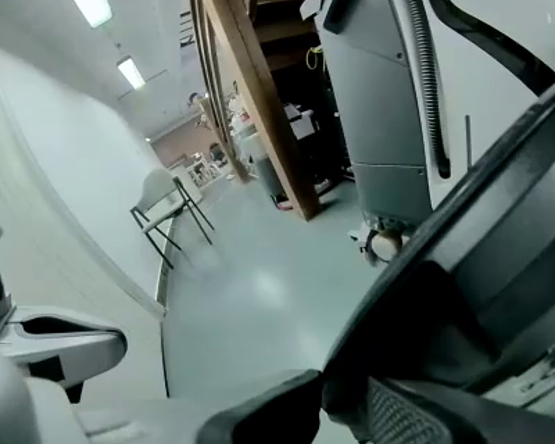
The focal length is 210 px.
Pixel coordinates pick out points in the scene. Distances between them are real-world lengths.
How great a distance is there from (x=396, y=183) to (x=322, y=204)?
97.1cm

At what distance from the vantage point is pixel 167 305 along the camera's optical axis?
1463 mm

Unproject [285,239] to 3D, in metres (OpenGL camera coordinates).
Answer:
(0.047, -0.112, -1.401)

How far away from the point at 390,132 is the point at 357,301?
62.1cm

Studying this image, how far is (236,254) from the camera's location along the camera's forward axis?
1.55 meters

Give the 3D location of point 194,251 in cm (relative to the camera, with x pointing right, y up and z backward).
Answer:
(-77.2, -25.3, -199.4)

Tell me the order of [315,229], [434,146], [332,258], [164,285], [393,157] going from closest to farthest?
[434,146], [393,157], [332,258], [315,229], [164,285]

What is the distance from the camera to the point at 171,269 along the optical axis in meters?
1.95

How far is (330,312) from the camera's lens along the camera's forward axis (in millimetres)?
767

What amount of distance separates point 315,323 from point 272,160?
1.00 meters

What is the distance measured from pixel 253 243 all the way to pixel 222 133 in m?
1.81

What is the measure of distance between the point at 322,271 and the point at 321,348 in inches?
15.94

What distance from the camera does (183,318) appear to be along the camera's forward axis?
4.065 feet

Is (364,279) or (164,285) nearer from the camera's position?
(364,279)

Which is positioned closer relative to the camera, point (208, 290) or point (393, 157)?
point (393, 157)

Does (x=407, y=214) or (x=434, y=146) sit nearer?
(x=434, y=146)

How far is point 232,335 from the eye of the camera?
0.94 metres

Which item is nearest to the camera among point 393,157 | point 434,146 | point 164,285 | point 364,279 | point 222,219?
point 434,146

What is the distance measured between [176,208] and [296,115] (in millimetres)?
1224

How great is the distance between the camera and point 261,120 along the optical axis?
46.05 inches

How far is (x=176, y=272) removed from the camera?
1834 mm

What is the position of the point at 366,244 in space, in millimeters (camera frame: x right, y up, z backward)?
(391, -93, -869)

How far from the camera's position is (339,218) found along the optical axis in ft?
4.26
